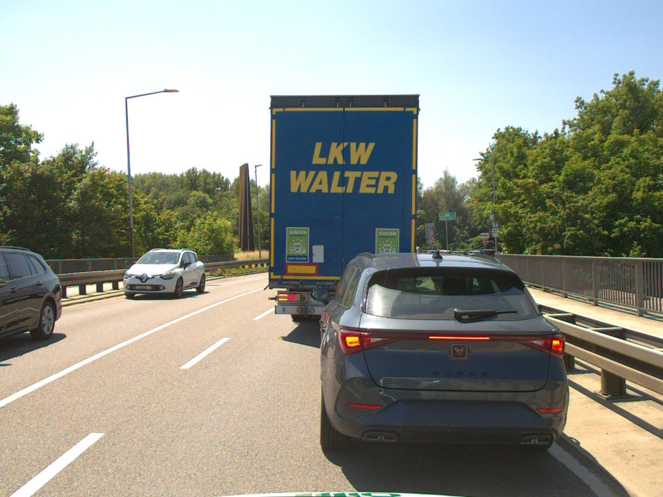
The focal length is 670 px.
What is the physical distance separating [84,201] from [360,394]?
30.2 meters

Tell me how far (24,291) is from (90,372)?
270 cm

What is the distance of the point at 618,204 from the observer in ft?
148

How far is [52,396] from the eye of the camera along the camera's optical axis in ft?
22.4

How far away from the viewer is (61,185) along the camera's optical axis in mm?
30675

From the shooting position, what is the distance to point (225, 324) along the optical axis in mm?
13318

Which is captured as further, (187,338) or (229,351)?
(187,338)

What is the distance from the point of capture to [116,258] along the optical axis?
3405 centimetres

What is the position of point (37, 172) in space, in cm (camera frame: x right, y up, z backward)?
(-1307, 322, -2937)

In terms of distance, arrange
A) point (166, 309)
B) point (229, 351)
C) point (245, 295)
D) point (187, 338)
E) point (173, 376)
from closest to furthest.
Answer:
point (173, 376)
point (229, 351)
point (187, 338)
point (166, 309)
point (245, 295)

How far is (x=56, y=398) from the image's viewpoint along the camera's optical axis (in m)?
6.66

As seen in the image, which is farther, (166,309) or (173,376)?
(166,309)

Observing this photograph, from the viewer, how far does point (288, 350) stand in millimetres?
9957

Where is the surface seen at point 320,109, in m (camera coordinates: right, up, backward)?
(-0.20, 2.29, -11.57)

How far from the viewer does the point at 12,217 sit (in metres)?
29.1

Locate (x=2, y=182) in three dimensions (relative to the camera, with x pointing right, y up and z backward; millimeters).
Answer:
(-15689, 3021, -31426)

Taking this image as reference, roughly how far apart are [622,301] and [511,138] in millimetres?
56762

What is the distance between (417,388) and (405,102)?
7.99 m

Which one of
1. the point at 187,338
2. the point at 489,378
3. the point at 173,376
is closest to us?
the point at 489,378

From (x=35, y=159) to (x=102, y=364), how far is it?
79.8 ft

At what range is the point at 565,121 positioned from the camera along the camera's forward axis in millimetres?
68148

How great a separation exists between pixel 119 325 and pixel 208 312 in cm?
305

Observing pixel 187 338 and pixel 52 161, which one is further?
pixel 52 161
